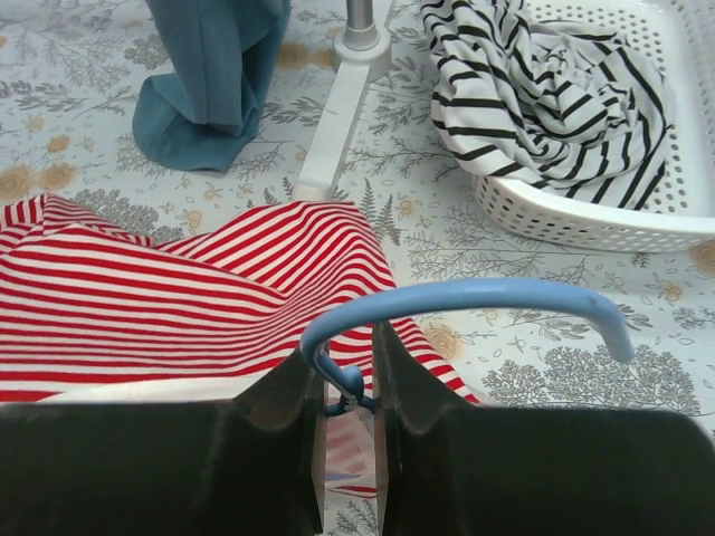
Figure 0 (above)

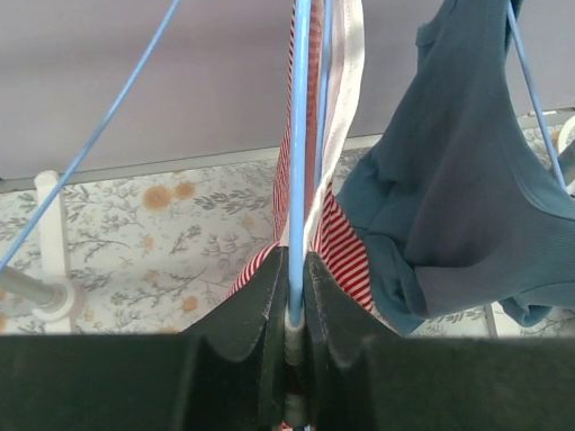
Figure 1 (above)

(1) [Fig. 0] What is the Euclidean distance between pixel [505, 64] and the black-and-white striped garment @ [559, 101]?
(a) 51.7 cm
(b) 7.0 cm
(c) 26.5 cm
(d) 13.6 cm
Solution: (b) 7.0 cm
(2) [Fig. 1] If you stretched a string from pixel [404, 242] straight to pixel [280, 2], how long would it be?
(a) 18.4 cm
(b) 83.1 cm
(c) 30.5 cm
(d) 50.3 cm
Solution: (c) 30.5 cm
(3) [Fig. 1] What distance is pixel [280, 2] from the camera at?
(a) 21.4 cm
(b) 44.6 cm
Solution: (b) 44.6 cm
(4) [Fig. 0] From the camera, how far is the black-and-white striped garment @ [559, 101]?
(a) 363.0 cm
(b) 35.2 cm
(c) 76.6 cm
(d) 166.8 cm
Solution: (b) 35.2 cm
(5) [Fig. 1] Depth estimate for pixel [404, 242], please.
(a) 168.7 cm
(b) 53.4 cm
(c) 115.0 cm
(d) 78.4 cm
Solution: (b) 53.4 cm
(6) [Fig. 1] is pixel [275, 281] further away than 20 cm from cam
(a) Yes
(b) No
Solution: (b) No
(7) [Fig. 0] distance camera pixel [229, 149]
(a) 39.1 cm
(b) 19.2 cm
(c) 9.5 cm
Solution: (a) 39.1 cm
